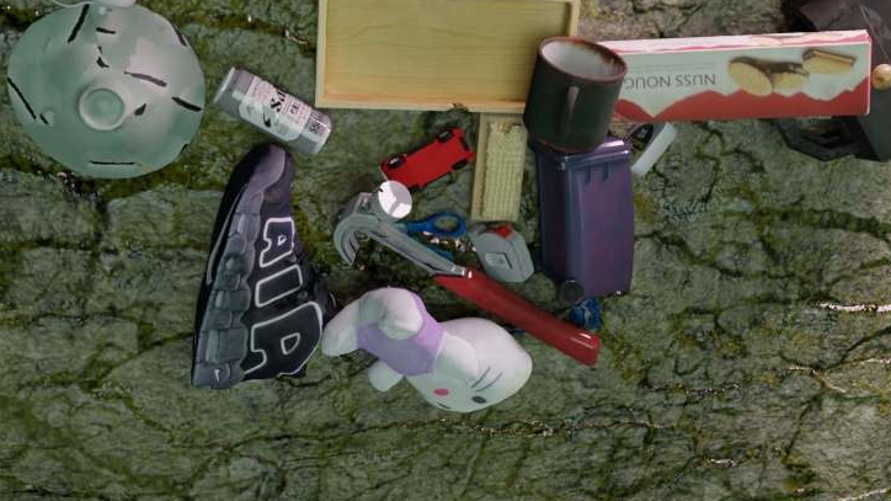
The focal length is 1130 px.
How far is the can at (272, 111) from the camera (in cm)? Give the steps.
Opposite edges: (221, 82), (326, 140)
Real size ≈ 11.3 cm
Size in pixels = √((326 - 221)² + (140 - 82)²) = 120 px
Depth = focal length × real size / size in pixels = 1130 × 11.3 / 120 = 106.4 cm
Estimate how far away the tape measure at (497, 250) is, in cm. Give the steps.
Opposite edges: (469, 230), (534, 271)
Real size ≈ 7.7 cm
Size in pixels = √((534 - 469)² + (271 - 230)²) = 77 px
Depth = focal length × real size / size in pixels = 1130 × 7.7 / 77 = 113.0 cm
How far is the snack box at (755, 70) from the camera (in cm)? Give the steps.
Opposite edges: (623, 82), (871, 72)
Real size ≈ 23.8 cm
Size in pixels = √((871 - 623)² + (82 - 72)²) = 248 px
Depth = focal length × real size / size in pixels = 1130 × 23.8 / 248 = 108.4 cm
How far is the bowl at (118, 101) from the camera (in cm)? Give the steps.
Opposite edges: (7, 90), (206, 90)
Real size ≈ 18.0 cm
Size in pixels = 206 - 7 = 199 px
Depth = focal length × real size / size in pixels = 1130 × 18.0 / 199 = 102.2 cm
